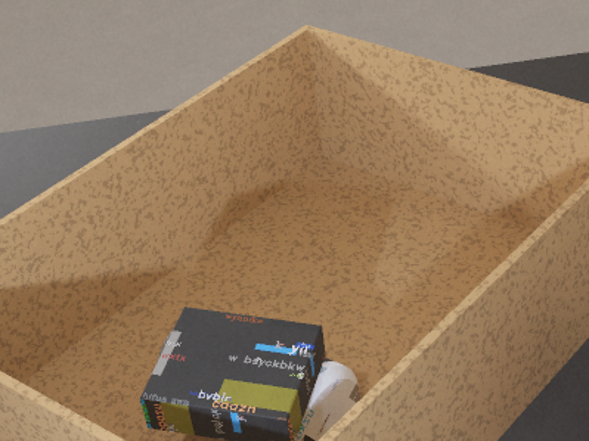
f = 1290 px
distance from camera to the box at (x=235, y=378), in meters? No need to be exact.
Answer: about 0.71 m
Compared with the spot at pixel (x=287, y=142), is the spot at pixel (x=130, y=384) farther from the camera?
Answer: no
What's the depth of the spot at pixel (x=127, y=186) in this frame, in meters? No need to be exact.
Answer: about 0.89 m
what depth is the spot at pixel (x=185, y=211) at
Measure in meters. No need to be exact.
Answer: about 0.95 m
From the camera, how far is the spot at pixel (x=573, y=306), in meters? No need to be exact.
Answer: about 0.81 m
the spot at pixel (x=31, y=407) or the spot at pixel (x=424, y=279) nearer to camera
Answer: the spot at pixel (x=31, y=407)
